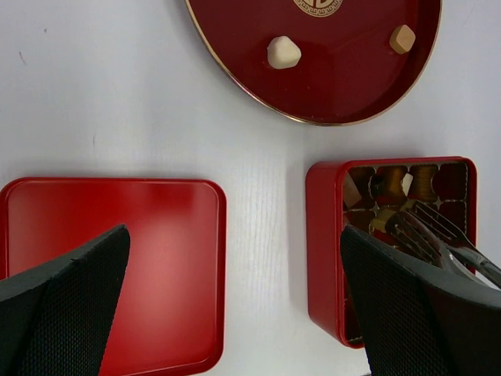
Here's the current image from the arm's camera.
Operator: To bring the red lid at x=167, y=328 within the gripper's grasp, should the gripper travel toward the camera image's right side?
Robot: No.
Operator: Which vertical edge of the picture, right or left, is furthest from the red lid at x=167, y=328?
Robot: Right.
